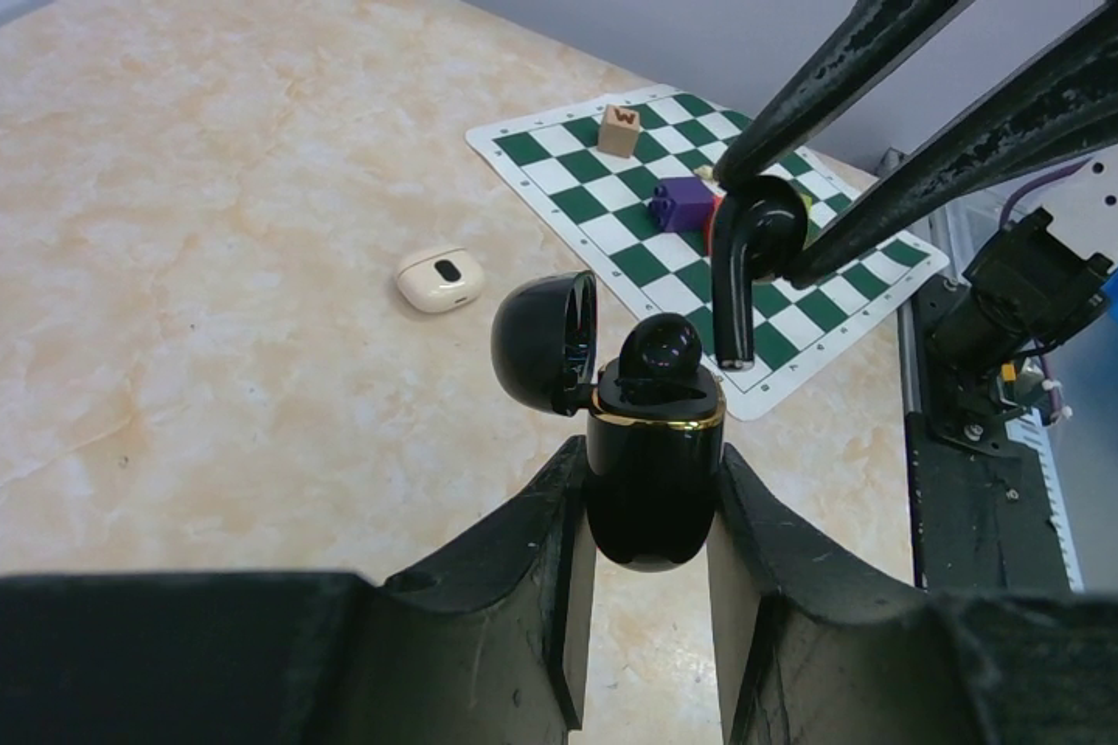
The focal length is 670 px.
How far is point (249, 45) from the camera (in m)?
0.53
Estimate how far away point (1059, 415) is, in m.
0.57
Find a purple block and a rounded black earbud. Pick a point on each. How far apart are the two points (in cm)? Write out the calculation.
Purple block: pixel (680, 205), depth ≈ 53.4 cm
Rounded black earbud: pixel (760, 224), depth ≈ 10.0 cm
Difference in the image plane ≈ 11.1 cm
Depth difference = 53.4 − 10.0 = 43.4 cm
Distance = √(difference in the image plane² + depth difference²) = √(11.1² + 43.4²) = 44.8 cm
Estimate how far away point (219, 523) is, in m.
0.32
